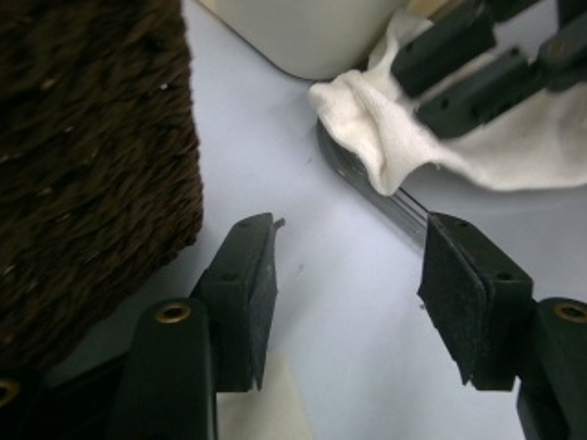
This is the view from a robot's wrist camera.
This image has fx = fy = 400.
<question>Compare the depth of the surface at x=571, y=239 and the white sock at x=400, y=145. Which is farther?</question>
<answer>surface at x=571, y=239</answer>
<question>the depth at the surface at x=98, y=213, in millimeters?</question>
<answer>85</answer>
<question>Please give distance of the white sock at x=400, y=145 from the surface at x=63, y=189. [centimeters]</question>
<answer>10.7</answer>
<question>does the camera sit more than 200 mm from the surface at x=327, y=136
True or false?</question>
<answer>False</answer>
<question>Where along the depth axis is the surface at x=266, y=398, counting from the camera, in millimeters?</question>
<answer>124</answer>
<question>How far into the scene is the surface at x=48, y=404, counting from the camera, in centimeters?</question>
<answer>5.6</answer>
